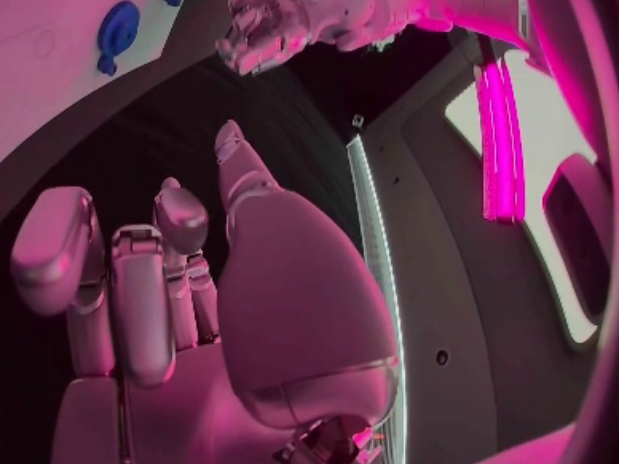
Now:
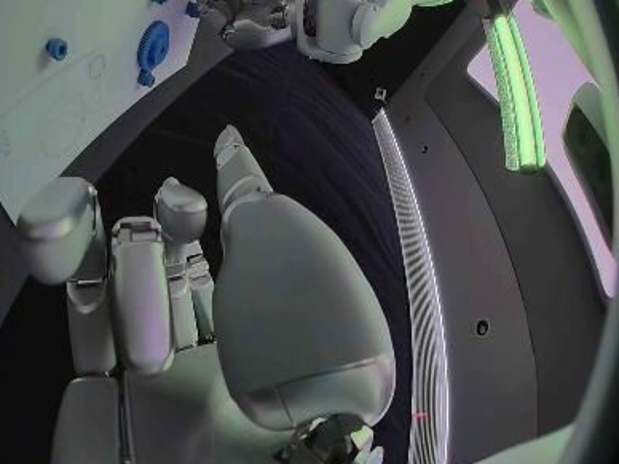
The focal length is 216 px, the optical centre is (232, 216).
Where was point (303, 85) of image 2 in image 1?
[283, 99]
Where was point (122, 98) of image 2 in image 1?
[75, 84]
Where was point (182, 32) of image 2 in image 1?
[157, 20]
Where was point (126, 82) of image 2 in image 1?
[82, 66]
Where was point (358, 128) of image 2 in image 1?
[332, 150]
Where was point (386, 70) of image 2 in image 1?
[365, 98]
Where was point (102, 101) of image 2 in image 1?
[51, 85]
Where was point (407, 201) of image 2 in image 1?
[375, 229]
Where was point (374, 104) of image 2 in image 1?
[350, 129]
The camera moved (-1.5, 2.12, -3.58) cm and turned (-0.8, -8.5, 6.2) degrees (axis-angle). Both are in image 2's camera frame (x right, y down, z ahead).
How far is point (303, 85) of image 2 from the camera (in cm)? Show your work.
Match in image 1: (283, 99)
Lens distortion: too large to triangulate
Estimated depth: about 169.5 cm
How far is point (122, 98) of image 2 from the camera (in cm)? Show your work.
Match in image 1: (75, 84)
Lens distortion: too large to triangulate
Estimated depth: about 26.1 cm
